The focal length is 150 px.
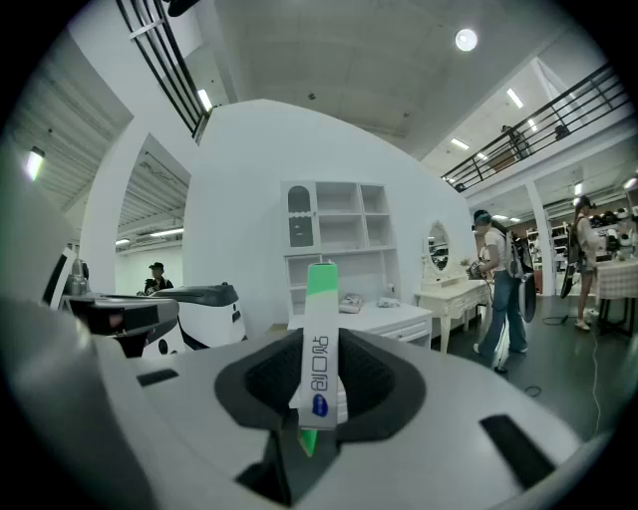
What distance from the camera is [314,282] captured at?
10.9cm

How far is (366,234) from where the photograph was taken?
1299 millimetres

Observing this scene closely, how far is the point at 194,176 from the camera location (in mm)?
1386

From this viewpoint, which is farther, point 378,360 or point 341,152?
point 341,152

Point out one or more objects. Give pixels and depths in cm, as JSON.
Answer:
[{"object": "small box", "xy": [318, 361], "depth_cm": 8.9}]

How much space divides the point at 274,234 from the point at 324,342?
1.452 metres

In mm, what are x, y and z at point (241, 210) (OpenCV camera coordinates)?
(-832, -455, 1424)

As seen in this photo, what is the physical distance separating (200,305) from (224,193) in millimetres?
1228

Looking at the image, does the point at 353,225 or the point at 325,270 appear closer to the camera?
the point at 325,270

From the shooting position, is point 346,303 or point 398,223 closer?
point 346,303

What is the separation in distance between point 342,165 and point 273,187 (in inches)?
33.33

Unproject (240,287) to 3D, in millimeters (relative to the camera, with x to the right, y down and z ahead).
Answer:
(-790, 322, 1348)

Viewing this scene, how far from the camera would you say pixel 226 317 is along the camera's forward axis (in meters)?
0.846

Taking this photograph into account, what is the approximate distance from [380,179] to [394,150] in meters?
0.682

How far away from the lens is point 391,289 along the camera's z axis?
1432 millimetres

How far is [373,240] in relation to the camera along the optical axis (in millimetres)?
1536

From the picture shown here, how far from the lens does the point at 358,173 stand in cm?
165.1

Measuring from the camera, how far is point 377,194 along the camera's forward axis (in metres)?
1.491
